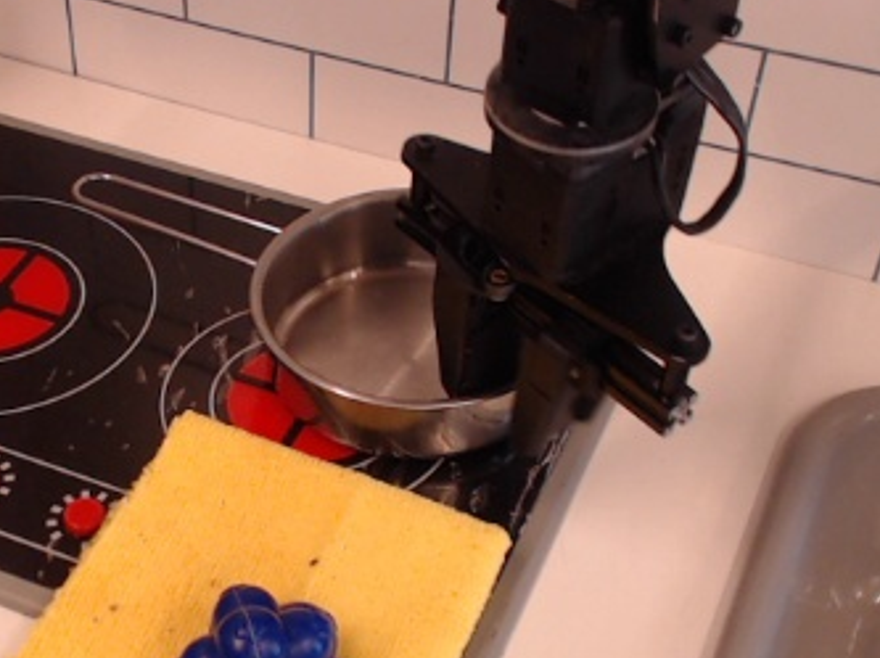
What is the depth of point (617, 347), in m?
0.408
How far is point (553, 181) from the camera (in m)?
0.378
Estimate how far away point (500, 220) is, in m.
0.403
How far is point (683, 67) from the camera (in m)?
0.360
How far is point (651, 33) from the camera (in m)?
0.341
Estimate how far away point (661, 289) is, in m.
0.396
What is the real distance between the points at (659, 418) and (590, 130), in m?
0.078
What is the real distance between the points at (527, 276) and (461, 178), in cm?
3.7
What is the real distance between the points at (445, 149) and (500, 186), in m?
0.040
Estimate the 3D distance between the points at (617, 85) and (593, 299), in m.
0.058
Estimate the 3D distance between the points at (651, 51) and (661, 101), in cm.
3.0
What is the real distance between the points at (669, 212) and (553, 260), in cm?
4.1
